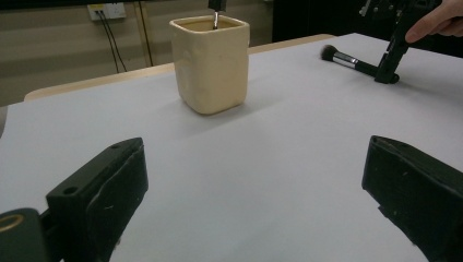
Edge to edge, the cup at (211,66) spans 96 mm.
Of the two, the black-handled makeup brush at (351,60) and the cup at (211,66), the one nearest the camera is the cup.
